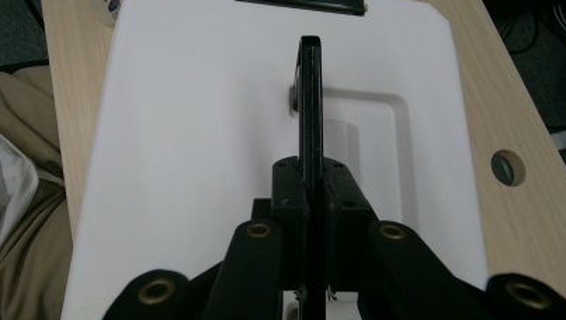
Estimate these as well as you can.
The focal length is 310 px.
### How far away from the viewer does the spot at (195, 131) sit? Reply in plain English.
I'd say 16.9 cm.

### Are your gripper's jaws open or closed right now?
They are closed around a thin black object.

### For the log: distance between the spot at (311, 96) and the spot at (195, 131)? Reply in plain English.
Around 8.9 cm.

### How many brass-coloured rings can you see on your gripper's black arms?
There are four brass-coloured rings.

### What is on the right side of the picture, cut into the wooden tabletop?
A round hole

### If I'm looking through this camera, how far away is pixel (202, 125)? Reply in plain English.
I'd say 17.0 cm.

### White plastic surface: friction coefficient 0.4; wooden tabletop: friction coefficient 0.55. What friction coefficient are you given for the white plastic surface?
The white plastic surface's friction coefficient is given as 0.4.

